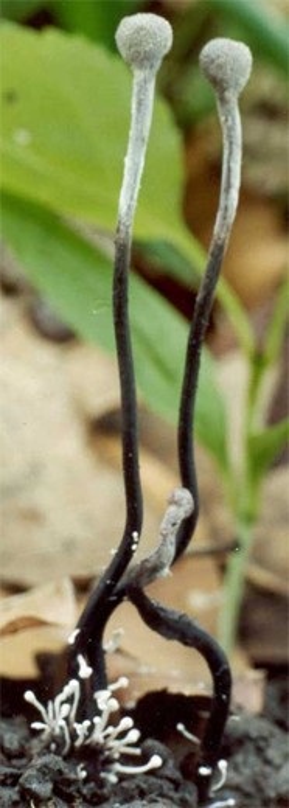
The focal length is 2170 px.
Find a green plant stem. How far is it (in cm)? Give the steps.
Location: (241, 519)
Opposite edges: (229, 653), (260, 355)
Span in pixels = sqrt((260 - 229)**2 + (653 - 355)**2) = 300 px
Real span ~ 3.0 cm
Distance from the camera = focal length * real span / span in pixels = 2170 * 3.0 / 300 = 21.7 cm
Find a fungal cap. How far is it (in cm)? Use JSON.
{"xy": [143, 41], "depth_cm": 15.6}
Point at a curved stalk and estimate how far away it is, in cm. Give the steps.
Location: (222, 226)
Opposite edges: (176, 557), (236, 44)
Span in pixels = sqrt((236 - 176)**2 + (557 - 44)**2) = 516 px
Real span ~ 3.8 cm
Distance from the camera = focal length * real span / span in pixels = 2170 * 3.8 / 516 = 16.0 cm
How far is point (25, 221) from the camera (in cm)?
20.8
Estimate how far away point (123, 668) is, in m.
0.192
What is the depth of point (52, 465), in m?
0.242
